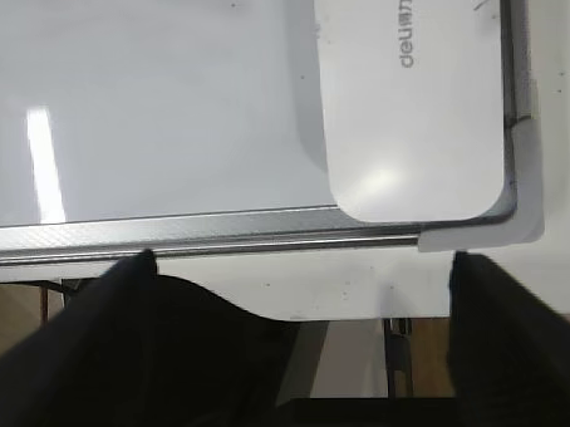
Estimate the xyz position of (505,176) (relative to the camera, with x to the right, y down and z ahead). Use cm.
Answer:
(8.2, -1.4, 22.8)

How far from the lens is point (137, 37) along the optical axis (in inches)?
9.92

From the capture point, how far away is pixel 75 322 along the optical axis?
0.093 m

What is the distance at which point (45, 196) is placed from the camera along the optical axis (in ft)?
0.905

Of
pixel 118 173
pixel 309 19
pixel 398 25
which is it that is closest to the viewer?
pixel 398 25

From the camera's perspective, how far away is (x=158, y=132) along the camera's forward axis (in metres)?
0.260

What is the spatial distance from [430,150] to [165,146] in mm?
113

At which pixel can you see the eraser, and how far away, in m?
(408, 39), 0.200 m

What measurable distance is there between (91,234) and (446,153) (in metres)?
0.158

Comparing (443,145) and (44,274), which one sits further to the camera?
(44,274)

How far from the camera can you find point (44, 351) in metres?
0.086

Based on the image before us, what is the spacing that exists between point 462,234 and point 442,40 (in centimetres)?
7.6

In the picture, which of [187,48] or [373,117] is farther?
[187,48]

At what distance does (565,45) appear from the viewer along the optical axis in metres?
0.229

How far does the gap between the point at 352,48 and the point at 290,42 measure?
4.3 cm

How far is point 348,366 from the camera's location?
2.579ft

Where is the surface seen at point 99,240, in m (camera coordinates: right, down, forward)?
(-0.081, 0.012, 0.275)

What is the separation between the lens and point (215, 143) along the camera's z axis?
0.840ft
